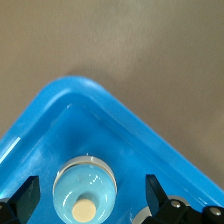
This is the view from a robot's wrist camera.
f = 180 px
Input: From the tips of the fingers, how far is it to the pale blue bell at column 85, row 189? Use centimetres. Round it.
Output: The pale blue bell at column 85, row 189 sits 1 cm from the gripper's fingertips.
